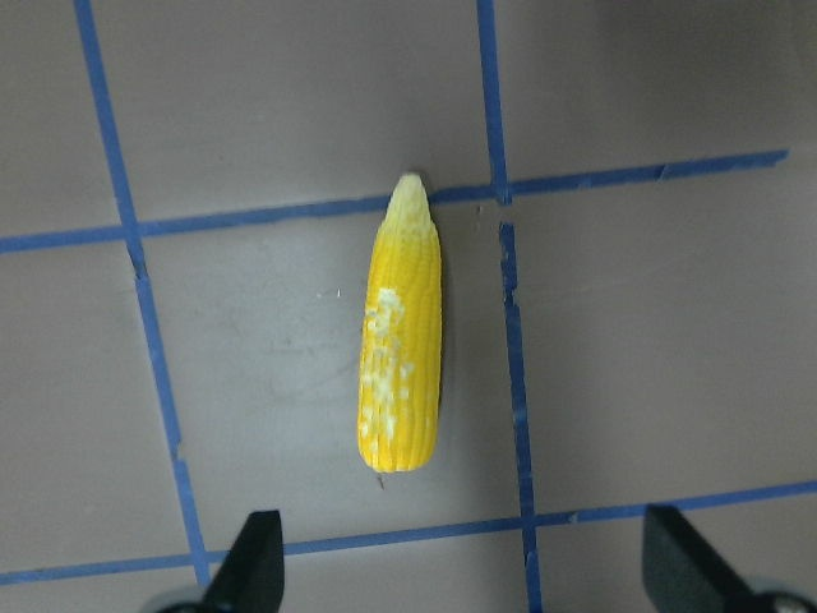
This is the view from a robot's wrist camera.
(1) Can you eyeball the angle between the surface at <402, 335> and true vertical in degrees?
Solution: 79
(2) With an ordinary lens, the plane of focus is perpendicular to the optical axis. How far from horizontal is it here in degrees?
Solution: 13
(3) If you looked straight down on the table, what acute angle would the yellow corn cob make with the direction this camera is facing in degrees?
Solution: 6
